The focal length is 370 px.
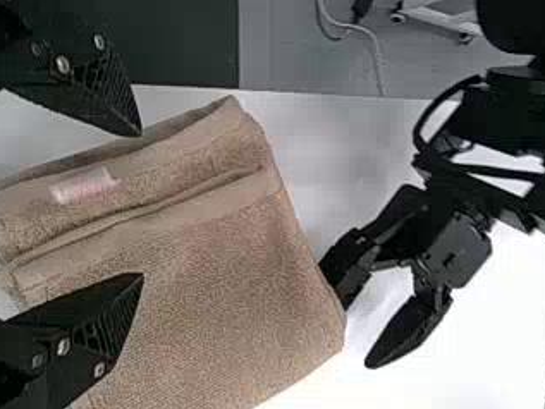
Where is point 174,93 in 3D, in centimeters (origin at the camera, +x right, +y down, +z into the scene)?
(-6.7, -7.6, 25.5)

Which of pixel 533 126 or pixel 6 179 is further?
pixel 533 126

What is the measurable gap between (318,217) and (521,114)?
6.87 inches

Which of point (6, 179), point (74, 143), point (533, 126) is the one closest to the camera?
point (6, 179)

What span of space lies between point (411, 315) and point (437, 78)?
1.470 meters

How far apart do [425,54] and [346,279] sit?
151.5 centimetres

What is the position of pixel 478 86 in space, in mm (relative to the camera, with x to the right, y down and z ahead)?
(171, -98, 304)

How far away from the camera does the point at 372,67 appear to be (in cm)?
136.3

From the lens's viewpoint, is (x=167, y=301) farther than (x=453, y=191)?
No

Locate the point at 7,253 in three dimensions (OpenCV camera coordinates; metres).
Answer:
(-0.143, 0.026, 0.202)

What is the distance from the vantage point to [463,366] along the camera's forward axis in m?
0.488

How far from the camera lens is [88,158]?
21.7 cm

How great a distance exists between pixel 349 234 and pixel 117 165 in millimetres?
160

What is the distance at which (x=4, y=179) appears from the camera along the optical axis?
0.652ft

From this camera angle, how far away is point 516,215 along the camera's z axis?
24.5cm

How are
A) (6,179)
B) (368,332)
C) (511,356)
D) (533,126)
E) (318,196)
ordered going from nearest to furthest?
(6,179)
(533,126)
(318,196)
(368,332)
(511,356)

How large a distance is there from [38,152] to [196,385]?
176 mm

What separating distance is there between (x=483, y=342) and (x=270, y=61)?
37.95 inches

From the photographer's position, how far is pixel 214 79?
0.733 m

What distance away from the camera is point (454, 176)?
11.05 inches

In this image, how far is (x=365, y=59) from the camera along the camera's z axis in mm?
1343

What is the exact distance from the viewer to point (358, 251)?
25.4cm

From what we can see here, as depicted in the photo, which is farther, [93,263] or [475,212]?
[475,212]
